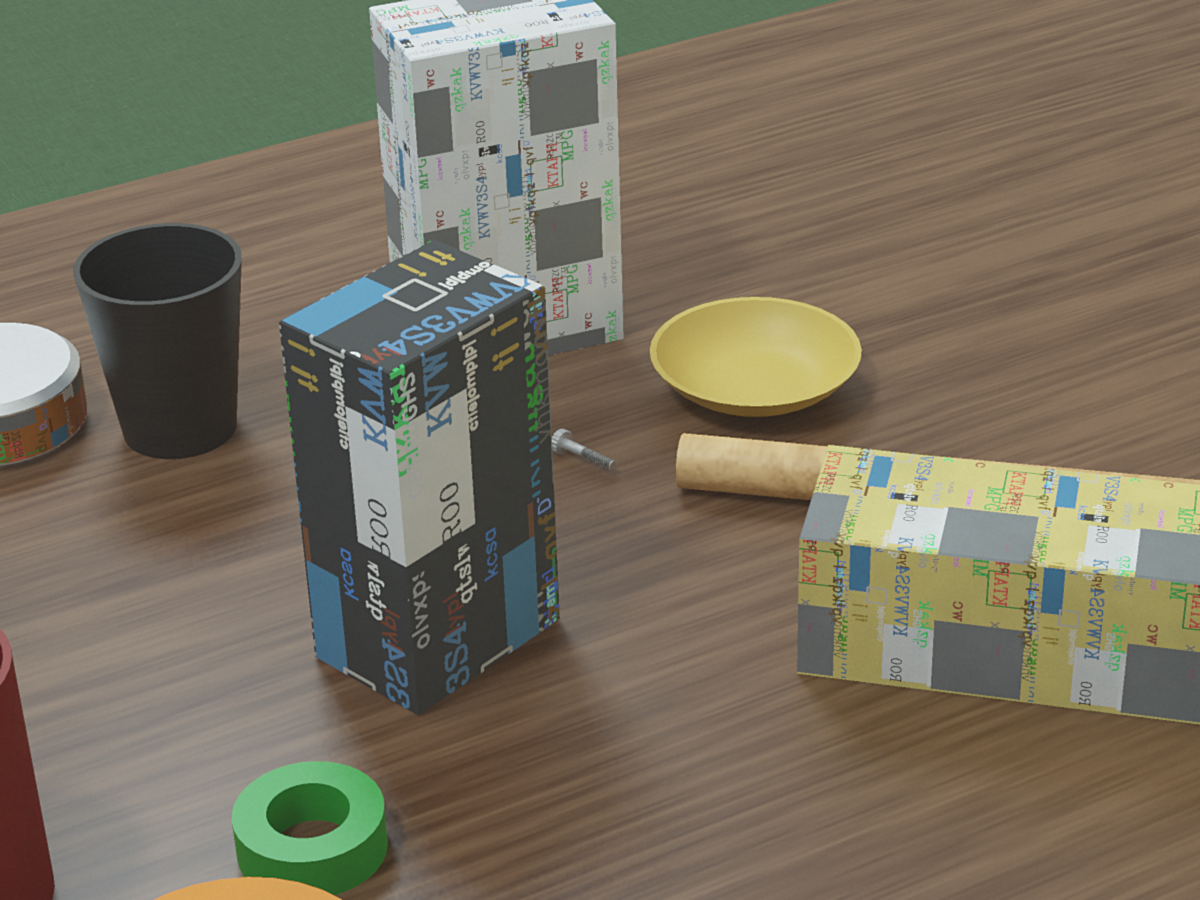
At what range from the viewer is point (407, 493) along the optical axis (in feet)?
3.337

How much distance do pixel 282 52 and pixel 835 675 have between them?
284.3 cm

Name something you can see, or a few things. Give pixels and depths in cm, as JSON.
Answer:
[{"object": "bowl", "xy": [755, 355], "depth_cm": 129.8}, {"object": "bolt", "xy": [567, 444], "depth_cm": 122.8}]

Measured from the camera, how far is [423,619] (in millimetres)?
1053

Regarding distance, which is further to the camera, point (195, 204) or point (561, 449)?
point (195, 204)

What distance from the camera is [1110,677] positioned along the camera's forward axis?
1.053 meters

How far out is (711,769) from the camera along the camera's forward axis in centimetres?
104.2

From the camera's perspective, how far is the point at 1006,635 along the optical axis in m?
1.054

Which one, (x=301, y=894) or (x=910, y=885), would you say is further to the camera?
(x=910, y=885)

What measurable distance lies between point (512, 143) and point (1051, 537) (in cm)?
34.4

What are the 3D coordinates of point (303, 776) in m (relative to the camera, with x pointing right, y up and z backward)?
(-0.115, -0.126, -1.015)

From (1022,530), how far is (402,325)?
26.1 centimetres

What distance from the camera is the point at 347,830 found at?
988 mm

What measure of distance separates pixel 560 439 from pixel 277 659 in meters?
0.192

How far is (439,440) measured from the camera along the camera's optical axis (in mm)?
1020

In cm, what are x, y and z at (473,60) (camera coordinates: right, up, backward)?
(-5.8, 17.9, -121.0)

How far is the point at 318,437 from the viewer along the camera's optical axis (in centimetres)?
103.5

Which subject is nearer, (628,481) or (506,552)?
(506,552)
